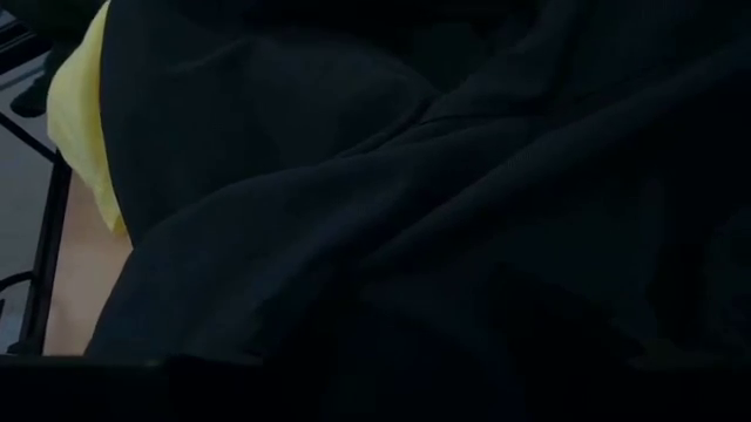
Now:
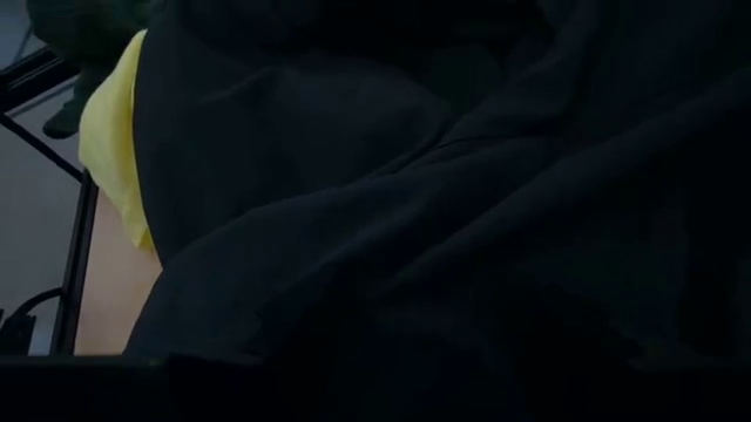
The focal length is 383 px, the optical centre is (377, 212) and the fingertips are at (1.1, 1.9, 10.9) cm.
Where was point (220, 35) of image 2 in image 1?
[193, 4]
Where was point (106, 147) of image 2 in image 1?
[75, 121]
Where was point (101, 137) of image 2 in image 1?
[69, 110]
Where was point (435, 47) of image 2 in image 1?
[420, 25]
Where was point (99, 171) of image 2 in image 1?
[69, 148]
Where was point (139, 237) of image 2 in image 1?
[113, 219]
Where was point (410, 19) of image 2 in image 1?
out of view
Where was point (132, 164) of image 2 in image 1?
[100, 138]
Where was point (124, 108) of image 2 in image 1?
[93, 80]
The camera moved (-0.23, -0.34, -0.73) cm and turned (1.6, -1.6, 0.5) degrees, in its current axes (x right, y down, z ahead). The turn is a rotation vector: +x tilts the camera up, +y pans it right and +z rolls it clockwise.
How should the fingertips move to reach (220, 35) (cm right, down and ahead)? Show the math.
Match in image 1: (193, 4)
Lens distortion: small
Without the rotation = (193, 4) rotated by (-1.6, 1.6, -0.5) degrees = (207, 22)
Parallax in x = 207 − 220 = -13 px
Pixels from centre = 207 − 377 = -170 px
Depth = (focal length × move right − pixels from centre × move ahead) ÷ parallax = (383 × (-0.23) − (-170) × (-0.73)) ÷ (-13) = (-88.09 − 124.1) ÷ (-13) = -212.19 ÷ (-13) = 16.3 cm
Right of the camera = (x − centre x) × depth ÷ focal length = (220 − 377) × 16.3 ÷ 383 = -6.7 cm
Down from the camera = (y − centre y) × depth ÷ focal length = (35 − 212) × 16.3 ÷ 383 = -7.5 cm
From the fingertips = (right, down, depth) − fingertips = (-6.7, -7.5, 16.3) − (1.1, 1.9, 10.9) = (-7.8, -9.4, 5.4) cm
Between the fingers? no
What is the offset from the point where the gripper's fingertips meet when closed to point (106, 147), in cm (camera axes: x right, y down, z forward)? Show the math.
Match in image 1: (75, 121)
Lens distortion: small
Without the rotation = (75, 121) rotated by (-1.6, 1.6, -0.5) degrees = (93, 137)
Parallax in x = 93 − 106 = -13 px
Pixels from centre = 93 − 377 = -284 px
Depth = (focal length × move right − pixels from centre × move ahead) ÷ parallax = (383 × (-0.23) − (-284) × (-0.73)) ÷ (-13) = (-88.09 − 207.32) ÷ (-13) = -295.41 ÷ (-13) = 22.7 cm
Right of the camera ≈ -16.3 cm
Down from the camera ≈ -4.0 cm
From the fingertips = (right, down, depth) − fingertips = (-16.3, -4.0, 22.7) − (1.1, 1.9, 10.9) = (-17.4, -5.9, 11.8) cm
Between the fingers? no
